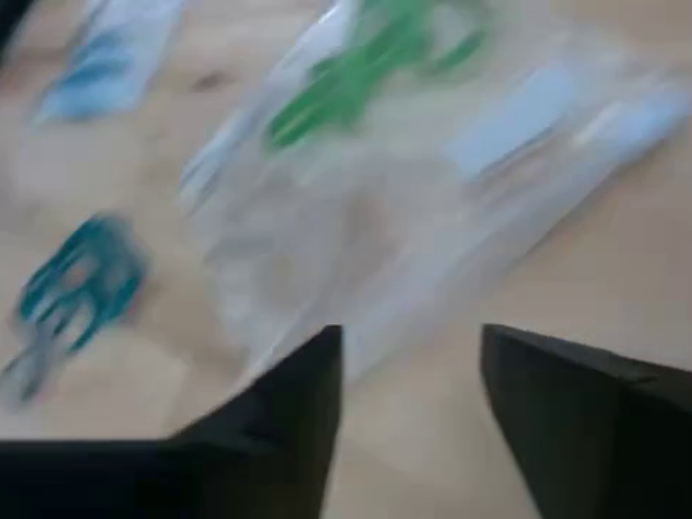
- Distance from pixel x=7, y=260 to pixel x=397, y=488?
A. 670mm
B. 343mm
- B.
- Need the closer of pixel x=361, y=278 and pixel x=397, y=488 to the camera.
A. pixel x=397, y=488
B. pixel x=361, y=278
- A.
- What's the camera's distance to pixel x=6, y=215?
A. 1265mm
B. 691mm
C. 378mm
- C.
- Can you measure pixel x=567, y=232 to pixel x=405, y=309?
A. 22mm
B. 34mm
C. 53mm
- C.
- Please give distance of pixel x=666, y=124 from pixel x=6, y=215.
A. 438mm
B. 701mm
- A.
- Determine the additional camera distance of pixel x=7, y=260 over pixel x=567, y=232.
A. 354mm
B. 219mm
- B.
